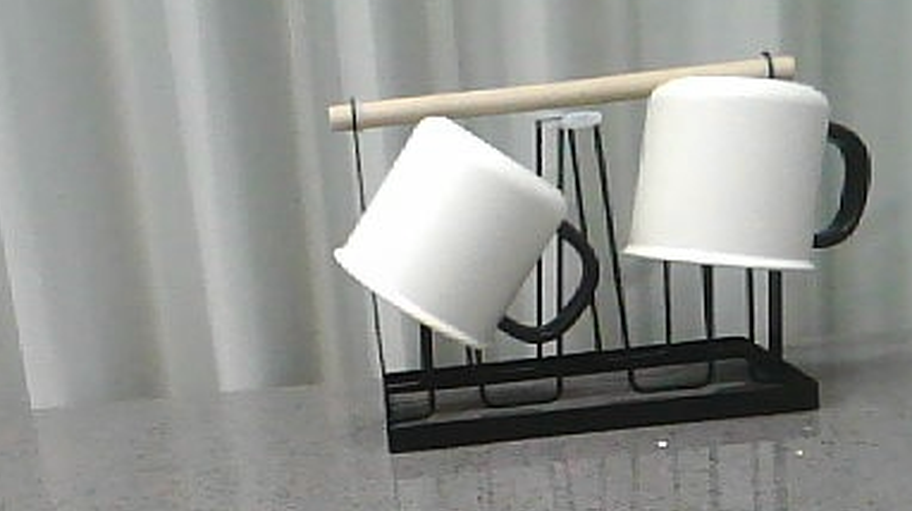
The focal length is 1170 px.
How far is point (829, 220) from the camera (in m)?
0.680
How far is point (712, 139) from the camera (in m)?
0.555
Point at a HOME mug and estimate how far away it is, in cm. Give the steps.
Pixel: (457, 225)
Edge pixels: (430, 326), (530, 172)
Apparent size = √((530 − 430)² + (326 − 172)²) = 184 px
True size ≈ 8.7 cm
Depth = focal length × true size / apparent size = 1170 × 8.7 / 184 = 55.3 cm
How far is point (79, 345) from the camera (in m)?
0.790
